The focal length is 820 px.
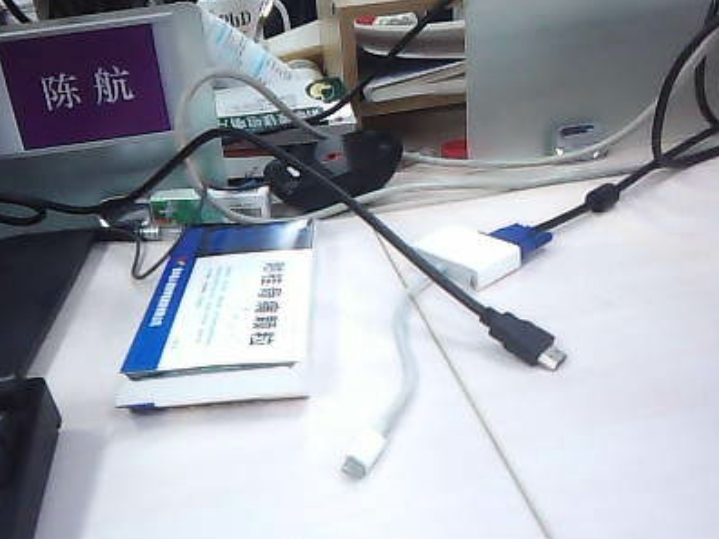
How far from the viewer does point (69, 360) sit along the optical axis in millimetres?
471

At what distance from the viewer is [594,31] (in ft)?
2.141

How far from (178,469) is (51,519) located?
0.059 meters

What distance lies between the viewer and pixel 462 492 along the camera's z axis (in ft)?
1.151

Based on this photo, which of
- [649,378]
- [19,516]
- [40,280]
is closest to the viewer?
[19,516]

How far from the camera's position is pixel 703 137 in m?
0.666

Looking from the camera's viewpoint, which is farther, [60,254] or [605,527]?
[60,254]

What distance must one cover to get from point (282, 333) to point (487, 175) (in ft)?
0.966

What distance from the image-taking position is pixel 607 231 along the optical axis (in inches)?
22.36

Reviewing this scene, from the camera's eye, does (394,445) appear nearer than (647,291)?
Yes

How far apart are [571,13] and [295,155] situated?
0.235m

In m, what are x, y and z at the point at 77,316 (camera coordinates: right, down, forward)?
(-0.182, 0.030, 0.518)

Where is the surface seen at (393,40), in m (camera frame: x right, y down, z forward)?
(0.028, -0.191, 0.693)

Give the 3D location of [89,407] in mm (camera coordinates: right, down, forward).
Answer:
(-143, 73, 427)

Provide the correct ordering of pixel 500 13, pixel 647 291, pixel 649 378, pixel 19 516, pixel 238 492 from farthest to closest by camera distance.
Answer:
1. pixel 500 13
2. pixel 647 291
3. pixel 649 378
4. pixel 238 492
5. pixel 19 516

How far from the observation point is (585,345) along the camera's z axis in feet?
1.461

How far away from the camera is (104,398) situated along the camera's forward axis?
433mm

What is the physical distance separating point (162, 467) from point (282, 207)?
28.6cm

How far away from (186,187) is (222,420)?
273 millimetres

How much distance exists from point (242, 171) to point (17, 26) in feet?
0.638

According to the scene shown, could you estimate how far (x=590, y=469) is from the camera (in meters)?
0.360

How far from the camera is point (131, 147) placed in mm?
614

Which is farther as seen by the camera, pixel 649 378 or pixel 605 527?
pixel 649 378
